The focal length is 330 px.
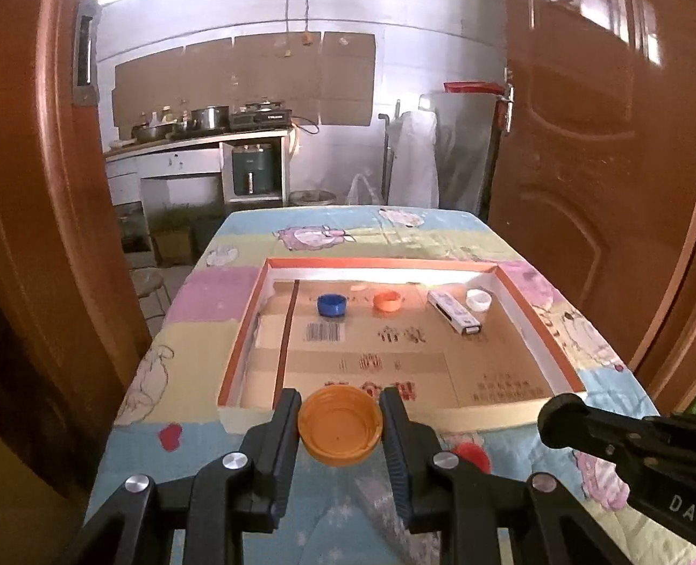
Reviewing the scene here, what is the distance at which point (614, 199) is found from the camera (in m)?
0.531

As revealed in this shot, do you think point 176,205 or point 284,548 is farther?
point 176,205

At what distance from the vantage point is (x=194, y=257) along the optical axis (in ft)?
5.953

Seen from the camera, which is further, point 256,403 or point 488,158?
point 488,158

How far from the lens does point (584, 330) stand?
343mm

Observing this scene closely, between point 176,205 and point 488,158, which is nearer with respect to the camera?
point 488,158

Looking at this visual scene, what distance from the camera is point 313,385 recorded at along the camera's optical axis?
26.4 centimetres

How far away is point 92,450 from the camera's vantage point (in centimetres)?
18.0

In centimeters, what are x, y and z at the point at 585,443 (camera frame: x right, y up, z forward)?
(11.7, -7.4, 11.5)

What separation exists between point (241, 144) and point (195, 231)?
1.895ft

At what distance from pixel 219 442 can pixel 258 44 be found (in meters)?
2.244

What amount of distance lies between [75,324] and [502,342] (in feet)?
1.303

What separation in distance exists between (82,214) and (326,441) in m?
0.245

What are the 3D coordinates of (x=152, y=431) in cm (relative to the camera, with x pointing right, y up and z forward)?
(-15.4, -11.4, 20.6)

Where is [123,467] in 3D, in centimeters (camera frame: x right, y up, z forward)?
(-16.7, -13.2, 17.3)

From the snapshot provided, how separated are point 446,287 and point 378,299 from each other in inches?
4.11

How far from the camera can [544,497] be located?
0.055 m

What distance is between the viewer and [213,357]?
0.284 metres

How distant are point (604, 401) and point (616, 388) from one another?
37 mm

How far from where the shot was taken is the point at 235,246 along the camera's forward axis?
1.674ft

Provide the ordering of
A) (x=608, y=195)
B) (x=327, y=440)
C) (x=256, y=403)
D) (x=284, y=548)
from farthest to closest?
(x=608, y=195) → (x=256, y=403) → (x=284, y=548) → (x=327, y=440)

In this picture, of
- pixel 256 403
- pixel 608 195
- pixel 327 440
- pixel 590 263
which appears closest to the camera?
pixel 327 440

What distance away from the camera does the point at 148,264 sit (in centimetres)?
177.1
